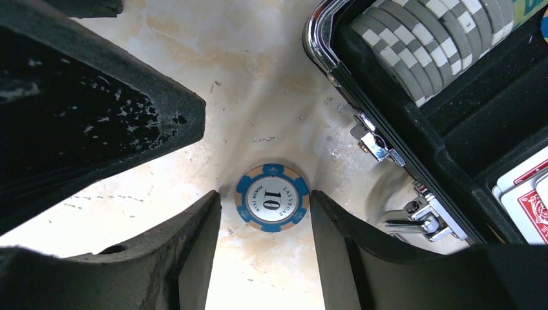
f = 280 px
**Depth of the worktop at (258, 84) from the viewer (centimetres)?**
13.3 centimetres

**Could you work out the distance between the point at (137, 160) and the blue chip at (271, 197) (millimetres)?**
93 millimetres

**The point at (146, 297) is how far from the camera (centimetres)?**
6.0 centimetres

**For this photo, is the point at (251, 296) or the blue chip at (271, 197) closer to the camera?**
the blue chip at (271, 197)

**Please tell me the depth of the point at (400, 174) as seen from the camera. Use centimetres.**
14.7 centimetres

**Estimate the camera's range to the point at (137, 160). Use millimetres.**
64 millimetres

